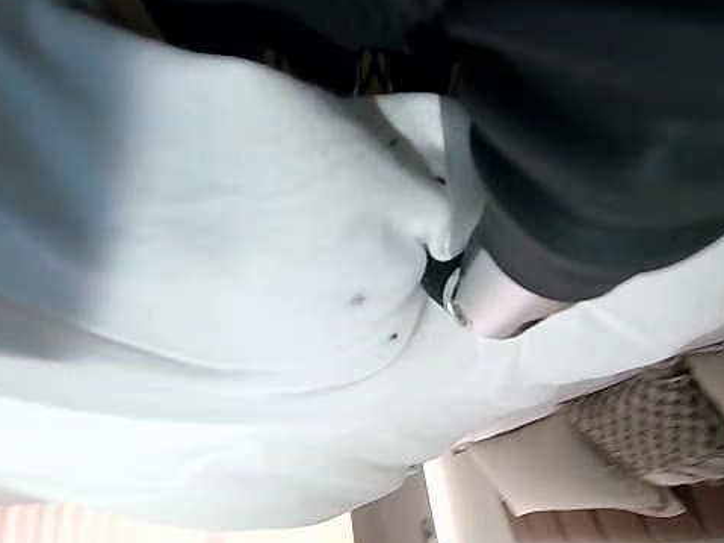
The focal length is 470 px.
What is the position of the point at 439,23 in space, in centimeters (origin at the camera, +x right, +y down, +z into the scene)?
(2.1, -6.9, 14.1)

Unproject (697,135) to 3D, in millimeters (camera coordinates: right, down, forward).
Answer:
(84, -34, 126)

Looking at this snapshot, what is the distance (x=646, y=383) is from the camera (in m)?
0.979

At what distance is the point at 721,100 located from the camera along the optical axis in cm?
11.6

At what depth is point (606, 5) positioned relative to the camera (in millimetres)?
107

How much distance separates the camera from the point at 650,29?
4.19 inches

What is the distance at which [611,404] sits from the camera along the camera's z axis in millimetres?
1017

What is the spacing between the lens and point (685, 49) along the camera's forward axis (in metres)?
0.107

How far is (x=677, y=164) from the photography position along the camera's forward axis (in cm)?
13.4

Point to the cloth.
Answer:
(194, 315)

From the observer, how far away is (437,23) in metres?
0.141
